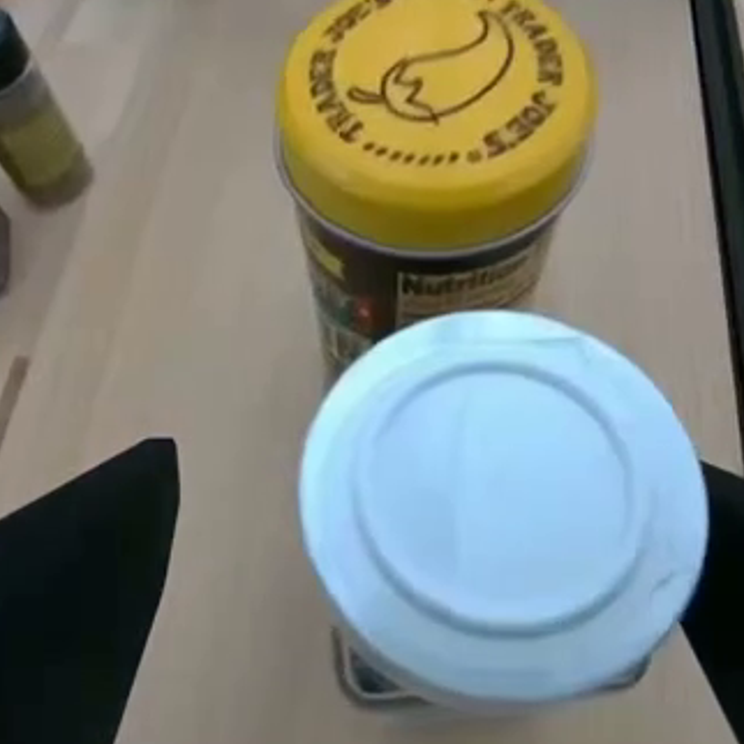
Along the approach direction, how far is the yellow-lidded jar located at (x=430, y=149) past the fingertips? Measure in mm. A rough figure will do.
11 millimetres
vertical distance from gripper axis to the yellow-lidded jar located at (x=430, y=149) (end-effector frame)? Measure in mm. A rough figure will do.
Up: 45 millimetres
